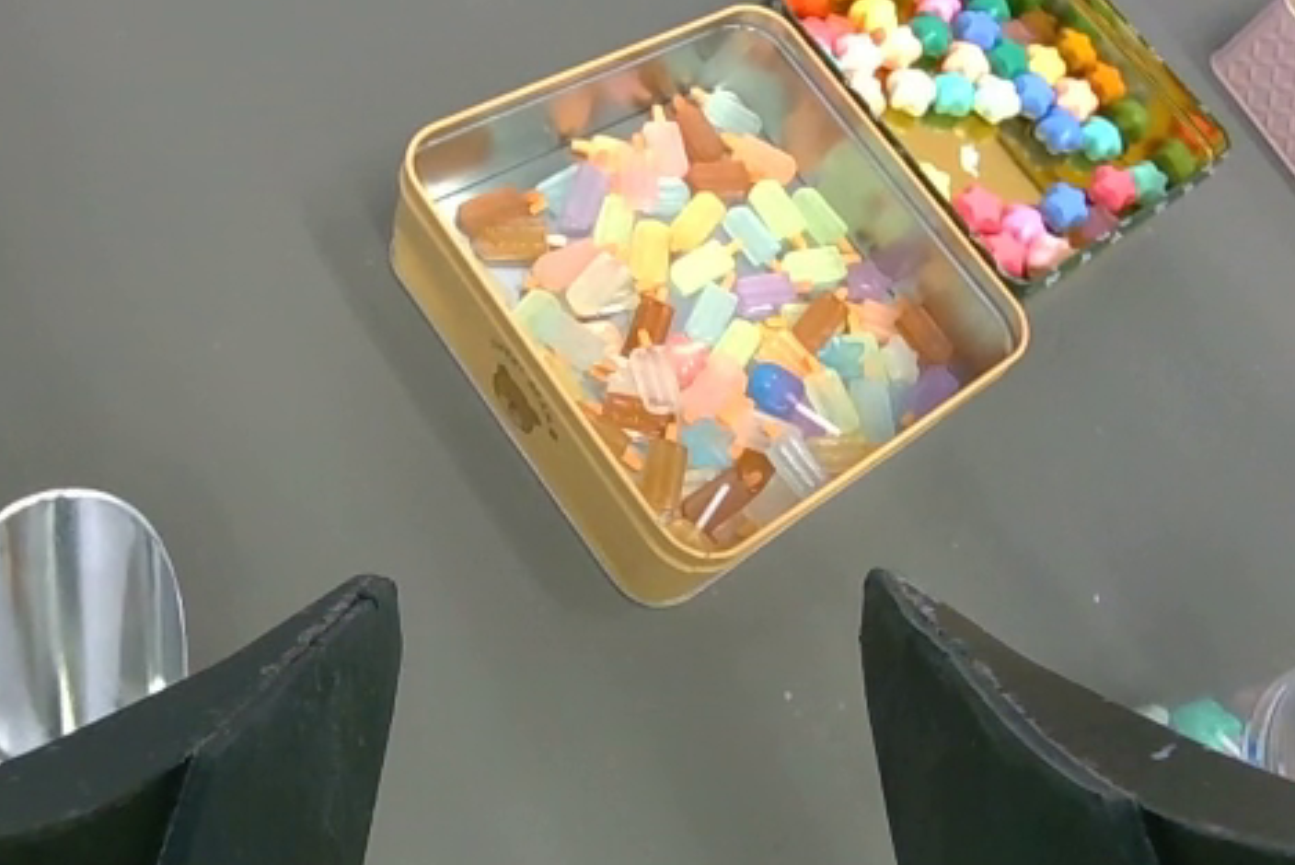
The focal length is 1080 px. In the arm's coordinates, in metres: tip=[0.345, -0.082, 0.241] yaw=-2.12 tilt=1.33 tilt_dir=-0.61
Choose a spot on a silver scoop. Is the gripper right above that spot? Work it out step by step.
Silver scoop: pixel (67, 625)
Where the gripper would land: (455, 813)
Gap right in the picture ≈ -0.112 m
Gap up in the picture ≈ 0.036 m
Picture right, in the arm's axes = (cos(yaw), sin(yaw)) = (cos(-2.12), sin(-2.12)) = (-0.522, -0.853)
Picture up, in the arm's axes = (-sin(yaw), cos(yaw)) = (0.853, -0.522)
Move = gap right * picture right + gap up * picture up = -0.112 * (-0.522, -0.853) + 0.036 * (0.853, -0.522) = (0.089, 0.077) m
Goal = tip + move = (0.345, -0.082) + (0.089, 0.077) = (0.434, -0.005) m
Distance to move = sqrt(0.089^2 + 0.077^2) = 0.118 m
Lined up (within 0.02 m)? 0.118 >= 0.02, so no
